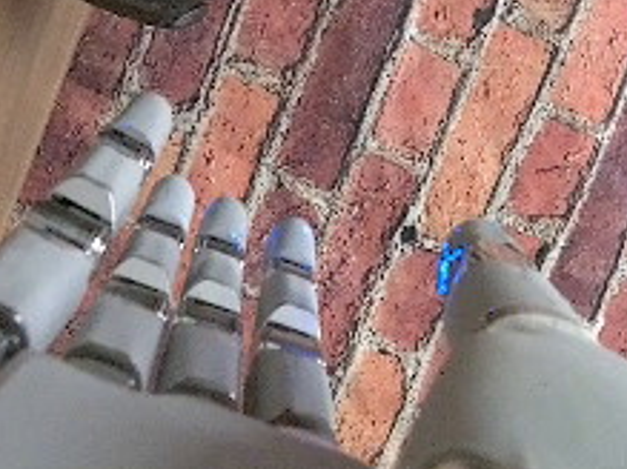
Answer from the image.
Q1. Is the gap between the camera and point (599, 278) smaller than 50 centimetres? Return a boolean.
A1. False

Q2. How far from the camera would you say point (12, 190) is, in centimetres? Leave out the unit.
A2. 48.8

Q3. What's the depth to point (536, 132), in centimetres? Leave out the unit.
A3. 59.3

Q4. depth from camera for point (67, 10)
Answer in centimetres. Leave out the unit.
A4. 45.6

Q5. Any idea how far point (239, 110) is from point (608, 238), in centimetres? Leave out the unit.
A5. 35.9

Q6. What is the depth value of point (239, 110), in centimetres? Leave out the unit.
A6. 55.7

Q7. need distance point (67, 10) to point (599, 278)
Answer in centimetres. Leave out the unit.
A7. 51.3

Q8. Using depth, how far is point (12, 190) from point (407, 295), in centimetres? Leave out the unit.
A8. 35.4

